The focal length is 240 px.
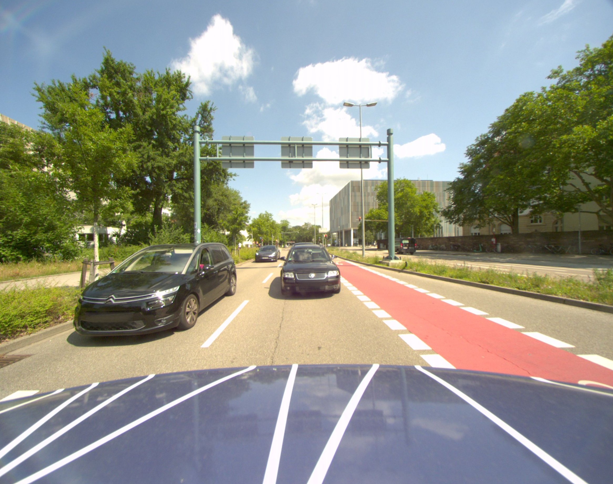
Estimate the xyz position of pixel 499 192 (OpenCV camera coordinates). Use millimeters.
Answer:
(18697, -4768, 24336)

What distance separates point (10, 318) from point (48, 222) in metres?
14.4

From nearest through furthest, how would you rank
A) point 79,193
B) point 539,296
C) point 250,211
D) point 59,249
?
1. point 79,193
2. point 539,296
3. point 59,249
4. point 250,211

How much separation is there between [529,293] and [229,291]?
25.9 ft

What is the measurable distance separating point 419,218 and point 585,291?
163ft

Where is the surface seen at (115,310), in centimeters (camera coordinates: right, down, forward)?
(-292, 105, 349)

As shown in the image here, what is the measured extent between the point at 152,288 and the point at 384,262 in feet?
39.9

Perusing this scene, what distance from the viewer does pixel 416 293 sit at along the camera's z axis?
23.8ft

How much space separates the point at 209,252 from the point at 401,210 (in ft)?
164

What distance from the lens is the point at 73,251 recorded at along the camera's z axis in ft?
43.5

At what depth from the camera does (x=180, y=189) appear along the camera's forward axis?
73.4 ft

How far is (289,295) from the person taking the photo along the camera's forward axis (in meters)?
6.28

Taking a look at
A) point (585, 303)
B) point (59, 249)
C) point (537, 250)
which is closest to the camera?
point (585, 303)

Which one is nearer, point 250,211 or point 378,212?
point 250,211

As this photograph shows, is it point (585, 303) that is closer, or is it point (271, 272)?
point (585, 303)

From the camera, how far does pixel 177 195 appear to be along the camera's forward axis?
22.3 metres

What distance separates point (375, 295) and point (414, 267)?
568 centimetres

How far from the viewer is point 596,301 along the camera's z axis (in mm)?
5417

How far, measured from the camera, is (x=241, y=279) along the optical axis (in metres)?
11.1

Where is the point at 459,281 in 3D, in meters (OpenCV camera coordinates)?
(5.13, 1.36, 8.35)

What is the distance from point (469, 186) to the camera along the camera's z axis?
96.7 feet

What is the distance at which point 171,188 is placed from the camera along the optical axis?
21.2 metres

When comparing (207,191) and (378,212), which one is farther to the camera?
(378,212)
